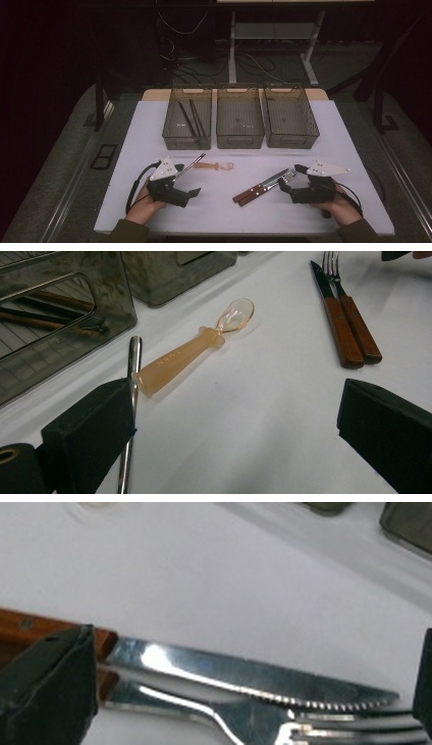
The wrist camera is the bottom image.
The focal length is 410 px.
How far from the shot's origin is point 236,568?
19.4cm

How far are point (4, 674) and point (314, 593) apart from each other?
138mm

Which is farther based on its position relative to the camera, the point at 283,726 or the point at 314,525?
the point at 314,525

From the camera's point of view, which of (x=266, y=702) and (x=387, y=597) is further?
(x=387, y=597)

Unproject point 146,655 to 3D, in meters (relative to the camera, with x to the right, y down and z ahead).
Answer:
(-0.027, 0.012, 0.157)

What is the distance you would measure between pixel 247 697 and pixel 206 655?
23 mm

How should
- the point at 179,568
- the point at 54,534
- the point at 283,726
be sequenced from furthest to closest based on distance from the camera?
the point at 54,534
the point at 179,568
the point at 283,726

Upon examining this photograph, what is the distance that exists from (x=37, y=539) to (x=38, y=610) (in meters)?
0.054

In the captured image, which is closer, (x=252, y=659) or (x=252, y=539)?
(x=252, y=659)

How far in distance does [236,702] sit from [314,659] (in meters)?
0.037

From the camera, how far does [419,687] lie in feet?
0.308

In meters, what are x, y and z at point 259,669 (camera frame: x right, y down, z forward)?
(0.016, 0.017, 0.152)

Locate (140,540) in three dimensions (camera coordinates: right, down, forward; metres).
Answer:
(-0.039, -0.043, 0.211)

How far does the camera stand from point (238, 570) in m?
0.193

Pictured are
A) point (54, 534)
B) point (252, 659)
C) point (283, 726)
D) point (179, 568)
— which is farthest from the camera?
point (54, 534)

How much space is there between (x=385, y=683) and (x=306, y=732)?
0.037m

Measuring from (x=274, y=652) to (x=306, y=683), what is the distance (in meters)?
0.020

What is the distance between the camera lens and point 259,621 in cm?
17.2

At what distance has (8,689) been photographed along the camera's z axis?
66 mm

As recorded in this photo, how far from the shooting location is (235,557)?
19.9 cm

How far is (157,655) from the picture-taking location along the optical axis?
0.516 ft

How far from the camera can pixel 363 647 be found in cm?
16.1

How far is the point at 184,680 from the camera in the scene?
15.2cm
